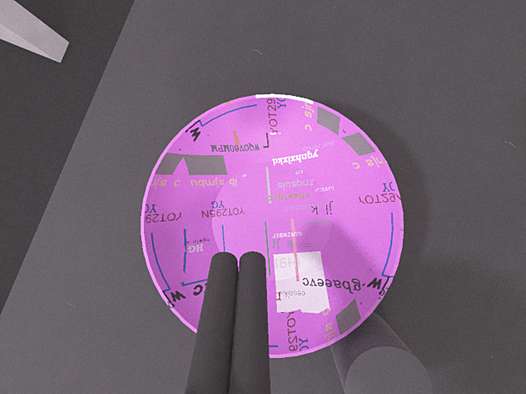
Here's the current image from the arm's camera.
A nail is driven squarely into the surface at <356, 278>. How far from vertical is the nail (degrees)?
48
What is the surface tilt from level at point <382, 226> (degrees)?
52
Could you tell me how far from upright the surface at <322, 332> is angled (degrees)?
34
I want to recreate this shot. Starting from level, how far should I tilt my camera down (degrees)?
85
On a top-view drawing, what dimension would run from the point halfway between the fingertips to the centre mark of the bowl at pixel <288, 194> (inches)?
1
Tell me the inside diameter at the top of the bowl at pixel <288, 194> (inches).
5
